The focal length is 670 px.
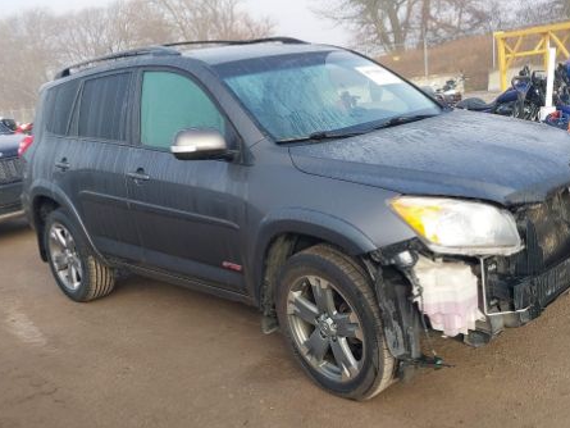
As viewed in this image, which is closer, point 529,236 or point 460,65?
point 529,236

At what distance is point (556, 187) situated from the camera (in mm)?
3150

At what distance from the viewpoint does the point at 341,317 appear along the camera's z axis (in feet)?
11.0

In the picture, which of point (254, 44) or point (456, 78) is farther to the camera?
point (456, 78)

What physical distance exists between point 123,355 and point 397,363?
6.77 ft

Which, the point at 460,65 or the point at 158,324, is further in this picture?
the point at 460,65

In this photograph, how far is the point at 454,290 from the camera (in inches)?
116

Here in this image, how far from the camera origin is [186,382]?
3945mm

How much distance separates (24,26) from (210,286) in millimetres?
65595

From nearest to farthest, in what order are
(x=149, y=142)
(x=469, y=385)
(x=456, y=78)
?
(x=469, y=385)
(x=149, y=142)
(x=456, y=78)

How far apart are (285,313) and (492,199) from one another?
130 centimetres

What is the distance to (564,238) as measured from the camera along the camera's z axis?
3329 mm

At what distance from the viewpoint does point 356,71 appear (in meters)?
4.55

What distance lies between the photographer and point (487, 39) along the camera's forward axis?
91.1 ft

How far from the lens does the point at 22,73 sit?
62171mm

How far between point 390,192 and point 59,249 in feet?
11.8

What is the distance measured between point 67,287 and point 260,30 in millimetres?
51256

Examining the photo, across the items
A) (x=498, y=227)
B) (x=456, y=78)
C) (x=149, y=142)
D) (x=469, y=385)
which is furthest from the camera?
(x=456, y=78)

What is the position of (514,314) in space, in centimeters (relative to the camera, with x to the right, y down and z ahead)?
(105, 46, 299)

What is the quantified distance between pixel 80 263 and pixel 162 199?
62.2 inches

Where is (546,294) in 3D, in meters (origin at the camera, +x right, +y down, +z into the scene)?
(1.23, 0.38, 3.07)

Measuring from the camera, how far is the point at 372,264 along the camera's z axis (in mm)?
3133

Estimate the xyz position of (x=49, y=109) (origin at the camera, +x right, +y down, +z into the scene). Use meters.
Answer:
(-1.99, -0.88, 5.78)
